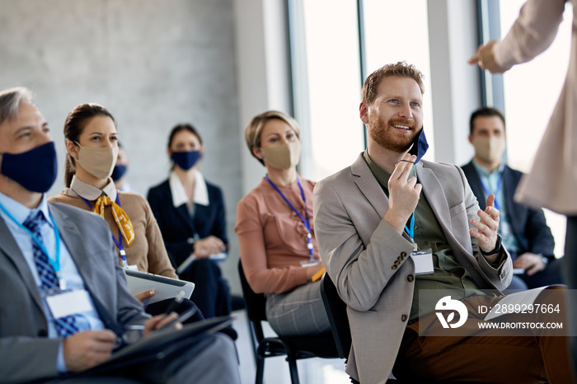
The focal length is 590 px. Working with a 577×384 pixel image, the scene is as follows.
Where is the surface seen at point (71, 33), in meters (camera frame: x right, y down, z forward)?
(-2.50, -1.83, 6.80)

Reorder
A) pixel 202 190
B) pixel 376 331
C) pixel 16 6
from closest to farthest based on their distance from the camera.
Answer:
pixel 376 331 → pixel 202 190 → pixel 16 6

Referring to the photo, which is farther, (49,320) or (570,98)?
(49,320)

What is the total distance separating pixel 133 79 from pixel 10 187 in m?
5.58

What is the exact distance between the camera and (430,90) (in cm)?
497

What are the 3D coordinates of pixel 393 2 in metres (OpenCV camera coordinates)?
(1.02, -1.83, 5.72)

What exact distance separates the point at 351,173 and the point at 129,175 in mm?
5137

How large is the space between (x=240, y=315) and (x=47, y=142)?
17.0 feet

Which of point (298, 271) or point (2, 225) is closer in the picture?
point (2, 225)

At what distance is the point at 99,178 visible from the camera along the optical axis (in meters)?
2.89

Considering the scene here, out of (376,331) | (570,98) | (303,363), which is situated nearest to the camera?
(570,98)

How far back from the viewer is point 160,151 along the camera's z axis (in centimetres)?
725

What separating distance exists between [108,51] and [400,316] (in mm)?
5955

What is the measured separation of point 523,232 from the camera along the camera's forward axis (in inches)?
157

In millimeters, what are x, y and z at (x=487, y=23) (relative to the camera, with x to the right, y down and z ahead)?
(1618, -1370, 4797)

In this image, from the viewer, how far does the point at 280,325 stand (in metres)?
2.97

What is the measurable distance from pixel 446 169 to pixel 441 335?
73 centimetres

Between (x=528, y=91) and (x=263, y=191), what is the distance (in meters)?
2.35

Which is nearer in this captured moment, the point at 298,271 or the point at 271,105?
the point at 298,271

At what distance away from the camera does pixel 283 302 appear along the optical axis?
9.92 ft

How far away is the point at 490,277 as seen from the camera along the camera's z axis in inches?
87.1

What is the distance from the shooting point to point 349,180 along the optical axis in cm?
233

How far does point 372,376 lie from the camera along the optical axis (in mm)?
2002
